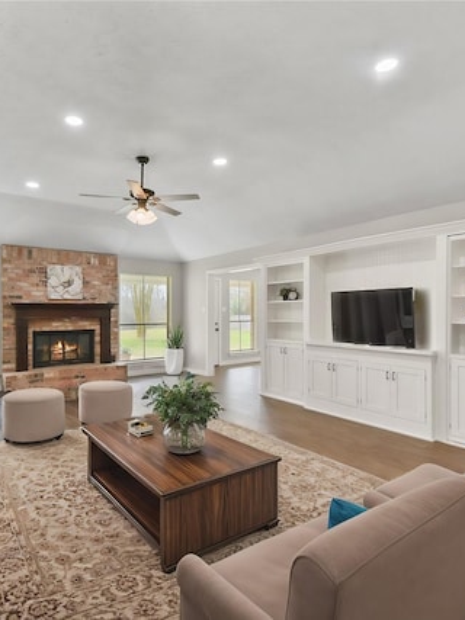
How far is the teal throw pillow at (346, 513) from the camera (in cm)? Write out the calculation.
Endpoints: (327, 526), (366, 507)
Actual span ≈ 13.9 cm
Span in the image = √((366 - 327)² + (526 - 507)²) = 43 px
Focal length ≈ 390 px
Distance from the camera = focal length × actual span / span in the image = 390 × 13.9 / 43 = 126.1 cm
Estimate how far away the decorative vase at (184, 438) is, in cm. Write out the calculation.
Endpoints: (163, 438), (205, 438)
Actual span ≈ 28.4 cm
Span in the image = 205 - 163 = 42 px
Distance from the camera = focal length × actual span / span in the image = 390 × 28.4 / 42 = 263.7 cm
